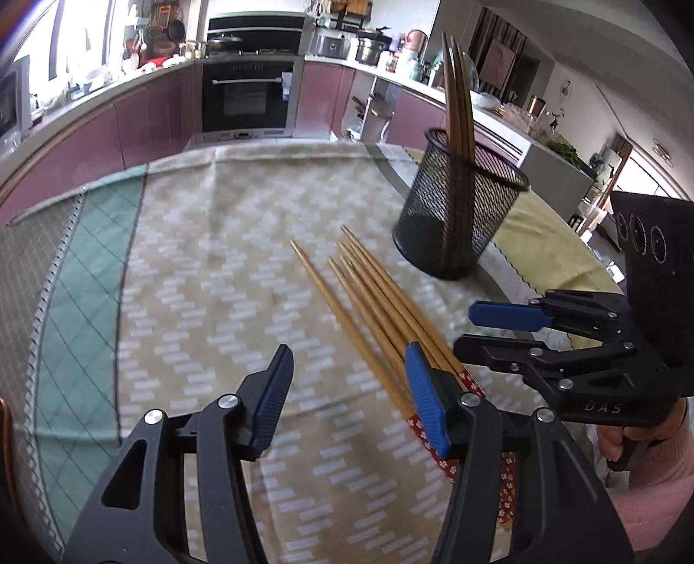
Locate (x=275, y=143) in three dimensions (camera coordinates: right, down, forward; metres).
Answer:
(-0.088, -0.163, 0.280)

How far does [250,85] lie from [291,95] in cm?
36.3

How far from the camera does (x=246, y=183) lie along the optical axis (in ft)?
0.78

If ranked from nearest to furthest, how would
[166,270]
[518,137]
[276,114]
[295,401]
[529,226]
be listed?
[295,401], [166,270], [529,226], [518,137], [276,114]

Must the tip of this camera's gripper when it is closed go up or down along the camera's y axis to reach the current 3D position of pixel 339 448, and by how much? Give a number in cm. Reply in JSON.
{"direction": "down", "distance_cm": 4.8}

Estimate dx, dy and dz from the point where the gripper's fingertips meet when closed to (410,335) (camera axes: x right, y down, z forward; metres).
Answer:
(0.040, -0.001, 0.033)

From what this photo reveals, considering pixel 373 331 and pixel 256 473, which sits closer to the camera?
pixel 256 473

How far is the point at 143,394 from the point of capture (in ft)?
0.34

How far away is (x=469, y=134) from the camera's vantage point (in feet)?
0.59

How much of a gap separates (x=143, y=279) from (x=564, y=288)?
0.42 metres

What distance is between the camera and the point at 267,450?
105 millimetres

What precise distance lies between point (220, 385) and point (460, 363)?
14.3cm

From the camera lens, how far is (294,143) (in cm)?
28.8

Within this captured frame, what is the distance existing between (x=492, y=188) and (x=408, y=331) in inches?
4.23

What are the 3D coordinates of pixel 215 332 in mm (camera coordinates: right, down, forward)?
(-77, 30, 139)

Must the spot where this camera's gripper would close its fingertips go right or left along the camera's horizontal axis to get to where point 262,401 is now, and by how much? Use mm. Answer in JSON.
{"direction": "left", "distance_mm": 28}

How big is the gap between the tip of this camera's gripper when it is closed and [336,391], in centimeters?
2.5

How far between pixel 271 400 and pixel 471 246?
0.17 metres

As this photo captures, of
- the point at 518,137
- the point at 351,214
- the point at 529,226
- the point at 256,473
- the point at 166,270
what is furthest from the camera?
the point at 518,137

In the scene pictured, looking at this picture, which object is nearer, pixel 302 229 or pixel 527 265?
pixel 302 229

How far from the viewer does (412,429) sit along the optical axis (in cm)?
12.7

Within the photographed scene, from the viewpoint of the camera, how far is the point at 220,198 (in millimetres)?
215

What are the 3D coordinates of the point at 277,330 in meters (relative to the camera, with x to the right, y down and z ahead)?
(-0.041, 0.029, 0.150)

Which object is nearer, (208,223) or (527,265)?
(208,223)

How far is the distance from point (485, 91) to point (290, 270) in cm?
394.7

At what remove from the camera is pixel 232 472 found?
0.05m

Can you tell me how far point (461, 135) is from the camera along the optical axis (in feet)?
0.59
